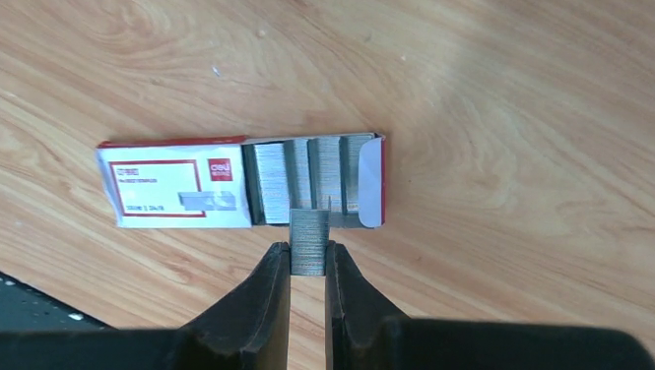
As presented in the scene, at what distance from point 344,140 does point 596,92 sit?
0.09 metres

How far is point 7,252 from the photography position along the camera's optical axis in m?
0.22

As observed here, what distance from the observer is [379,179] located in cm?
17.0

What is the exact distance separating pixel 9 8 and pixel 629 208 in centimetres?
26.9

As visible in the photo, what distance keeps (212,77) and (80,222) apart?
10.7 centimetres

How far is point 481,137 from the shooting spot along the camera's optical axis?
17.0cm

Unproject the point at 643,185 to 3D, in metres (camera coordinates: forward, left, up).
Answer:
(0.169, -0.122, 0.000)

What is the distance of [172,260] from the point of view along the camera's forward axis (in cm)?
21.0

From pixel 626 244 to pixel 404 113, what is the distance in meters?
0.11

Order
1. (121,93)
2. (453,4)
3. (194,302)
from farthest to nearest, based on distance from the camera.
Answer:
(194,302) > (121,93) > (453,4)

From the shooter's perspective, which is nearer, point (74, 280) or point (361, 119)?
point (361, 119)

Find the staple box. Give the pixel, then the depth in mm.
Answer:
(178, 188), 182 mm

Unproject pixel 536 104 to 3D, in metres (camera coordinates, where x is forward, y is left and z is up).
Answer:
(0.163, -0.078, 0.030)

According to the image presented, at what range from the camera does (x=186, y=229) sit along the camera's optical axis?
0.664 feet

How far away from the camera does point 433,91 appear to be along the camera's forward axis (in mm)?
166

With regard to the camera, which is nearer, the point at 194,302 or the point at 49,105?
the point at 49,105

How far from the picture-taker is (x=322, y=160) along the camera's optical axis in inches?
6.84

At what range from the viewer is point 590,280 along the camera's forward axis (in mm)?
185
